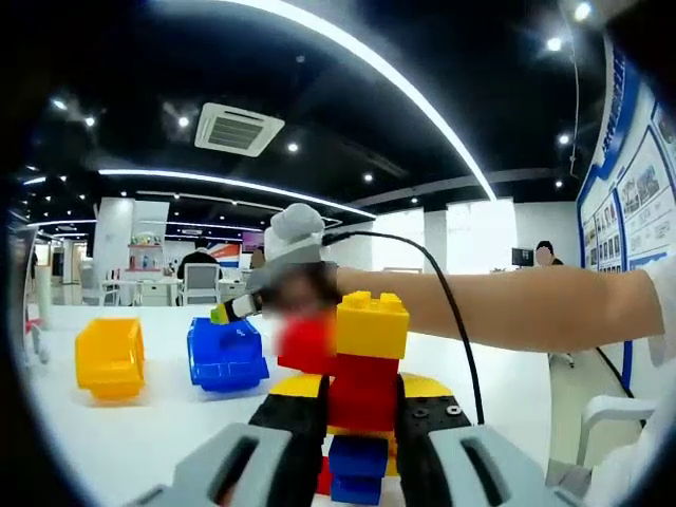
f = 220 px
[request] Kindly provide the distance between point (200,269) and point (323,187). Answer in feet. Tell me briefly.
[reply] Roughly 10.3 ft in a straight line.
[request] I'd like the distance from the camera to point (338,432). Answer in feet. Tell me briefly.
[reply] Depth: 0.3 ft.
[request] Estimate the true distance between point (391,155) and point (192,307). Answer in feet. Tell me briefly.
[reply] About 11.4 ft apart.
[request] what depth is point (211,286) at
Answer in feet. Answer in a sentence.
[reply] That's 7.5 ft.
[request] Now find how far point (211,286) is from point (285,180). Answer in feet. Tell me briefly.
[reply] approx 8.6 ft
